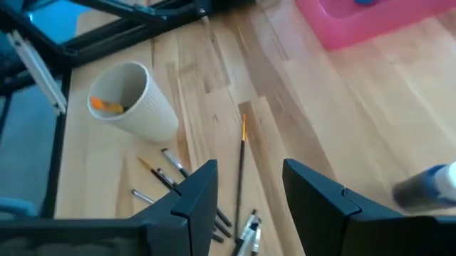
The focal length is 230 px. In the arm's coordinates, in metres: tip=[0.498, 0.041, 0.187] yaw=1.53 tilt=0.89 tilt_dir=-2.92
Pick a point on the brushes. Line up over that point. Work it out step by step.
Brushes: pixel (241, 163)
Going straight down, the gripper lands at: (290, 216)
Gap right in the picture ≈ -0.057 m
Gap up in the picture ≈ 0.068 m
Picture right, in the arm's axes = (cos(yaw), sin(yaw)) = (cos(1.53), sin(1.53)) = (0.041, 0.999)
Picture up, in the arm's axes = (-sin(yaw), cos(yaw)) = (-0.999, 0.041)
Move = gap right · picture right + gap up · picture up = -0.057 · (0.041, 0.999) + 0.068 · (-0.999, 0.041) = (-0.070, -0.054) m
Target = tip + move = (0.498, 0.041) + (-0.070, -0.054) = (0.428, -0.013) m
Length of the move = √((-0.070)² + (-0.054)²) = 0.088 m
Lined up to begin with (within 0.02 m)? 0.088 ≥ 0.02, so no
